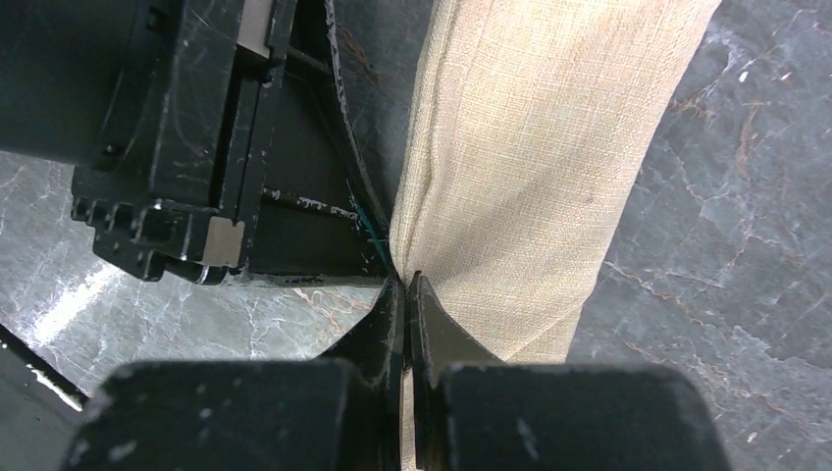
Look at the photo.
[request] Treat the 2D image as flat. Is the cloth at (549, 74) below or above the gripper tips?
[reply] above
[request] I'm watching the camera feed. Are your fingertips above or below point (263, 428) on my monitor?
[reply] above
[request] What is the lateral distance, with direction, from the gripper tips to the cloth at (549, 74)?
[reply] 4.9 centimetres to the right
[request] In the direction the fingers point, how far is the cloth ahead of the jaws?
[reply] 5.6 centimetres
